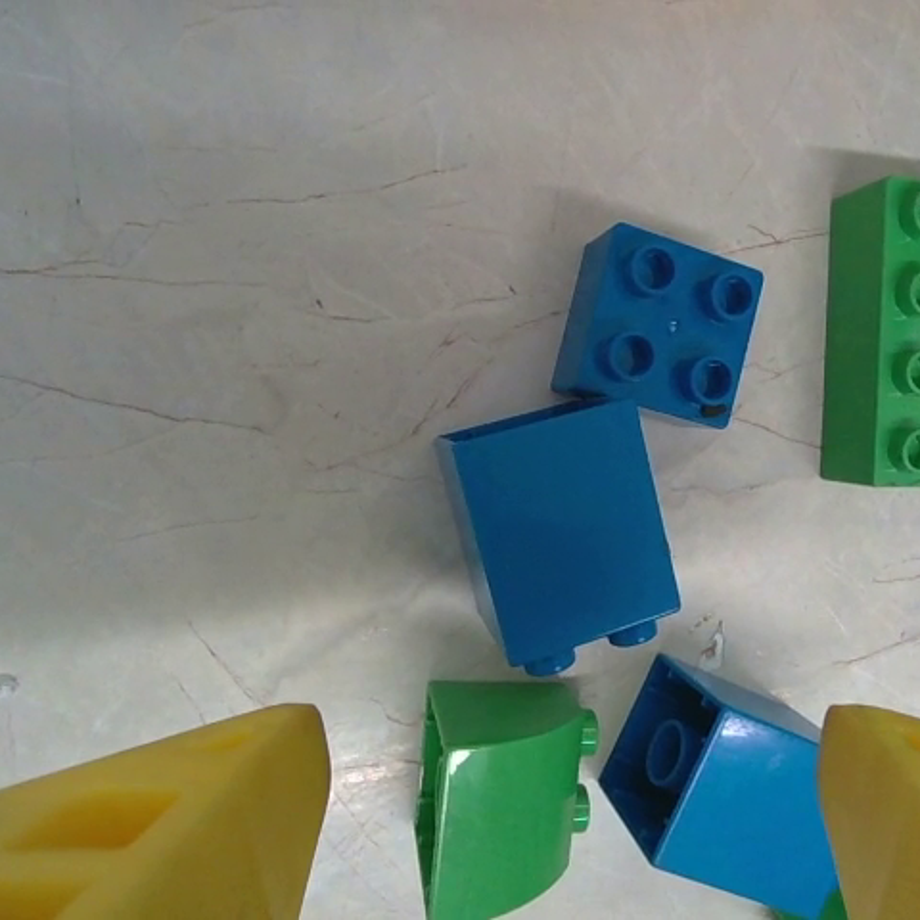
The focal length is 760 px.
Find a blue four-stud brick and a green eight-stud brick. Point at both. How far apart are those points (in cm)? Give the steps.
Blue four-stud brick: pixel (660, 326), depth ≈ 14.0 cm
Green eight-stud brick: pixel (909, 332), depth ≈ 15.5 cm
Difference in the image plane ≈ 5.4 cm
Depth difference = 15.5 − 14.0 = 1.5 cm
Total distance = √(difference in the image plane² + depth difference²) = √(5.4² + 1.5²) = 5.6 cm
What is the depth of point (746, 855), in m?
0.14
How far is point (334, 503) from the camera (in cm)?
14.5
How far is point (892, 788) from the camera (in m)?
0.07
